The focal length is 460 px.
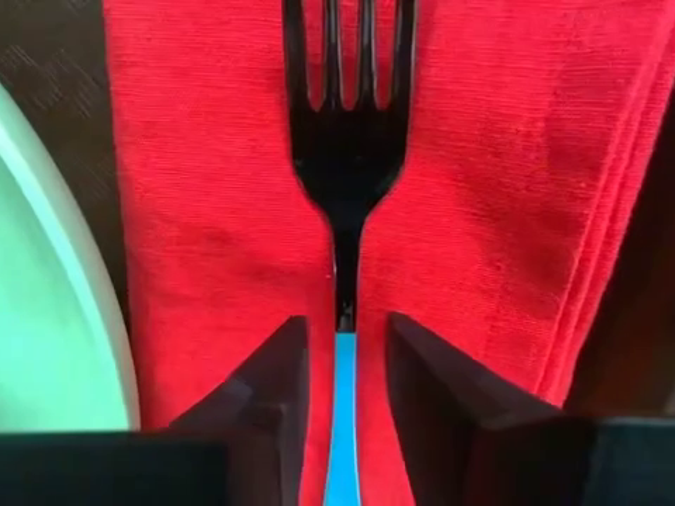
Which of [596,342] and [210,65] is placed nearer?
[210,65]

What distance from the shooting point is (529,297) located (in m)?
0.108

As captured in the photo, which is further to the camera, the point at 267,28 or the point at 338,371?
the point at 338,371

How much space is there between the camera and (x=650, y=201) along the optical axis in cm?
10.4

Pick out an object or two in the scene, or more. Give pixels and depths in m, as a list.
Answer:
- red napkin (477, 183): 0.101 m
- fork (345, 127): 0.099 m

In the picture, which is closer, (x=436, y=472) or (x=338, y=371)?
(x=436, y=472)

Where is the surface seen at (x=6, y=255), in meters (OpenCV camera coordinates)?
(-0.090, 0.001, 0.116)

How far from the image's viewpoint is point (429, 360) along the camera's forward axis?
0.259 feet

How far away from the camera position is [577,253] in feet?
0.336

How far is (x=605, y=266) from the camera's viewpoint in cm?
10.6

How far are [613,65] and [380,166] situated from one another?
1.84 inches

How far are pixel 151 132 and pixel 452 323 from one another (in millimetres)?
85

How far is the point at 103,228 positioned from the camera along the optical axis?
11.6cm

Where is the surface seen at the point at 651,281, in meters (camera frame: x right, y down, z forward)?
(0.070, 0.006, 0.107)

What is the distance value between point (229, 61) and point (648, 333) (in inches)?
4.42

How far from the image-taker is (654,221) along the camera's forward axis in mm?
104

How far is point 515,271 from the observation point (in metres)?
0.106

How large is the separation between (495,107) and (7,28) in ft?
0.364
